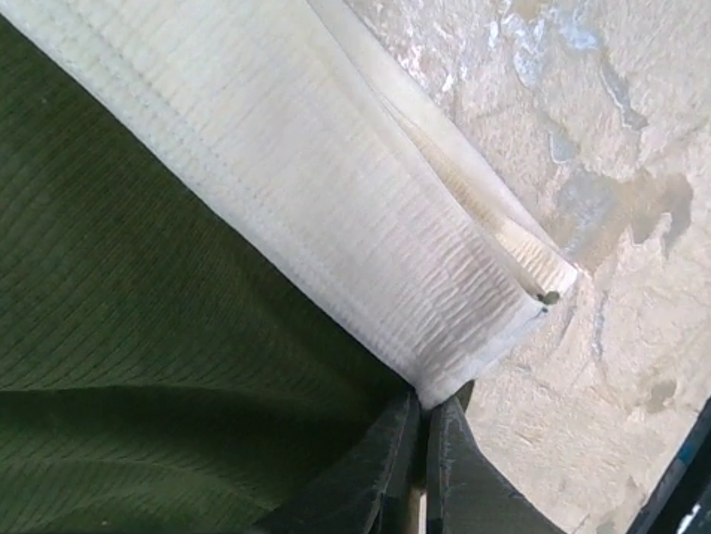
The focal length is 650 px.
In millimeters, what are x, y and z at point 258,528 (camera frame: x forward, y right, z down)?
(77, -11, 31)

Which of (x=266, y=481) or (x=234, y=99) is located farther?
(x=266, y=481)

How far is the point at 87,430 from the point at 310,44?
8.8cm

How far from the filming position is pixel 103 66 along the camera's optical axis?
118 mm

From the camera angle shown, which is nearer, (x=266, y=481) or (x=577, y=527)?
(x=266, y=481)

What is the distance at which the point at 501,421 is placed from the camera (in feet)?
0.595

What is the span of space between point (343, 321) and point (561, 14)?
0.084 m

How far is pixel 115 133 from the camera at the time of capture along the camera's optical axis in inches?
4.87

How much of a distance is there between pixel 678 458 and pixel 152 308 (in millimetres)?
185

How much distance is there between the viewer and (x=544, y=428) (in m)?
0.187

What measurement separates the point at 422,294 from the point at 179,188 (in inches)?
2.03

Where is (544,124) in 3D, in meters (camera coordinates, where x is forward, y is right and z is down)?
(0.150, 0.045, -0.034)

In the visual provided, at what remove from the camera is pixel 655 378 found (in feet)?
0.633

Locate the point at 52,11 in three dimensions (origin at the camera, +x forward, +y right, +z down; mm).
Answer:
(114, -48, -41)

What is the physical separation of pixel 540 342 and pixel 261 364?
0.258ft

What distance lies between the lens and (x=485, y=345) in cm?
13.4

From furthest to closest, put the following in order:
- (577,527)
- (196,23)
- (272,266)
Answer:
(577,527) > (272,266) > (196,23)

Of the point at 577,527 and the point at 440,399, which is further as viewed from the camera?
the point at 577,527

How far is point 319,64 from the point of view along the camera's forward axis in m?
0.121

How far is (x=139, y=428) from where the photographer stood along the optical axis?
0.140 meters

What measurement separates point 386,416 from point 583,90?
90 mm

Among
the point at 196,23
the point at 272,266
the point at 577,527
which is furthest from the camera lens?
the point at 577,527

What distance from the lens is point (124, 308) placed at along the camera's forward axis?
12.8 centimetres
